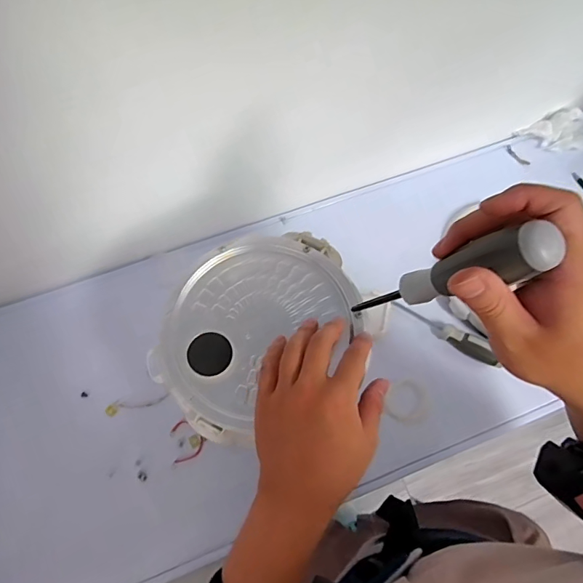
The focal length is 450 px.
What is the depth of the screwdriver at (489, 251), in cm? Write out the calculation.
Opposite edges: (353, 306), (566, 249)
Real size across the view ≈ 16.1 cm
Apparent size = sqrt((566 - 353)^2 + (306 - 249)^2) = 220 px
Depth = focal length * real size / apparent size = 450 * 16.1 / 220 = 32.9 cm
